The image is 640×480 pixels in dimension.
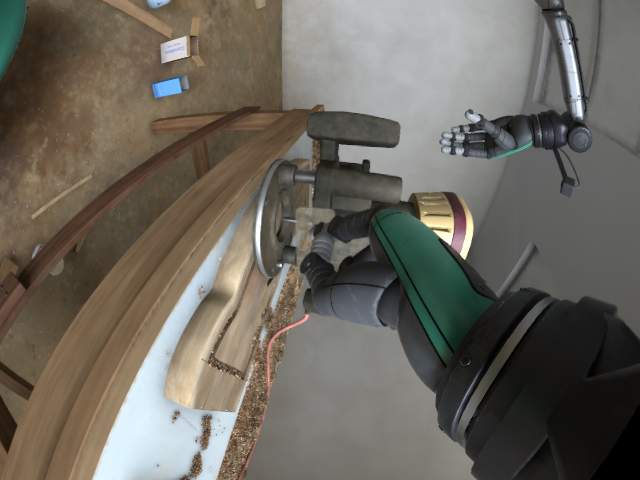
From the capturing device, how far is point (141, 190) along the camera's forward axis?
914 mm

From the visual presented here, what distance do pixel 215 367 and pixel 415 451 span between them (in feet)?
7.231

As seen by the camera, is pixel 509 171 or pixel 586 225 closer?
pixel 586 225

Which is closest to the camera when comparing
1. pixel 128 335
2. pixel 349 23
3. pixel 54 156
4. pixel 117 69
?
pixel 128 335

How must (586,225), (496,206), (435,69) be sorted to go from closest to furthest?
(586,225)
(435,69)
(496,206)

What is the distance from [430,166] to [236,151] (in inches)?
105.86

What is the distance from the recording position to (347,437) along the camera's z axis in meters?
1.593

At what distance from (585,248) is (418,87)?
212.3cm

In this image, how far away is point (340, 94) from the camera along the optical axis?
234.5cm

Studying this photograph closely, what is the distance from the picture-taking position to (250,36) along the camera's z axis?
4.781ft

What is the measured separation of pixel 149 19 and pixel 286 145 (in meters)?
0.988

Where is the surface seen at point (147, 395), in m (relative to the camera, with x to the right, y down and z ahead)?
(-0.140, 0.126, 0.145)

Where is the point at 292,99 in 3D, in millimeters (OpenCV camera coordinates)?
(-299, -1530, 2460)

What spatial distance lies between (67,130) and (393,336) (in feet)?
9.089

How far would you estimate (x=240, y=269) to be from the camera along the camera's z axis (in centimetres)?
26.3

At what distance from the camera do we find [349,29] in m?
1.873

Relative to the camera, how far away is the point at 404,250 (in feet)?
0.329

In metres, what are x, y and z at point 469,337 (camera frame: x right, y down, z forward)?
(0.043, 0.028, 0.061)

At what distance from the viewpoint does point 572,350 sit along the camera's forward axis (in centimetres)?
3.1

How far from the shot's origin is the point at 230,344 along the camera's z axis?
0.248 meters

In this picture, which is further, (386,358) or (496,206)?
(496,206)

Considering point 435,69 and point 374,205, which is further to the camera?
point 435,69

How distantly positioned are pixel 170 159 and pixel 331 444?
2133 mm
